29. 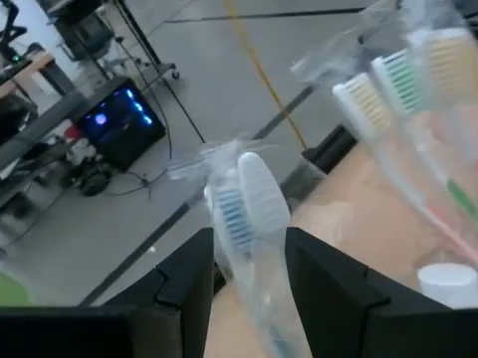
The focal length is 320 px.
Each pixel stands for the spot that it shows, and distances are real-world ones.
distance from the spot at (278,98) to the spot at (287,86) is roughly 0.12 meters
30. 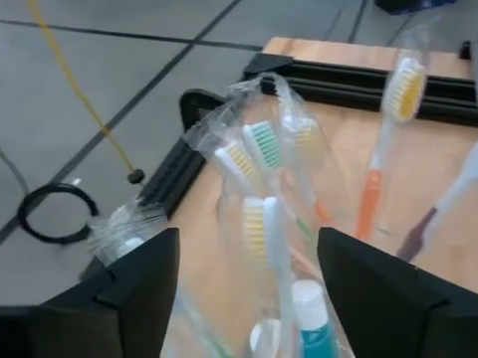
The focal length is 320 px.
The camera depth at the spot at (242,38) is 2.48 meters.
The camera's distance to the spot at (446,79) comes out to 0.42 meters.
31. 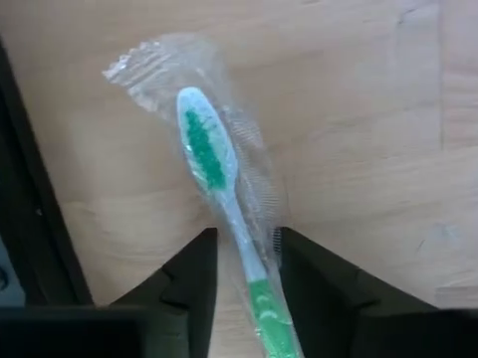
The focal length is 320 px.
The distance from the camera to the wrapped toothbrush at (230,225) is 0.10 meters.
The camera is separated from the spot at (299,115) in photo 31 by 0.09 meters.
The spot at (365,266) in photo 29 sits 0.08 meters from the camera.
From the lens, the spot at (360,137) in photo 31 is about 0.09 meters away.
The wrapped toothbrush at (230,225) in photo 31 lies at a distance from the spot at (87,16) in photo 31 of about 0.07 meters.
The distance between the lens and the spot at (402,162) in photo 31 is 0.09 meters.
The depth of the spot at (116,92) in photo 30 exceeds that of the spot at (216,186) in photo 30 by 1.74 meters.
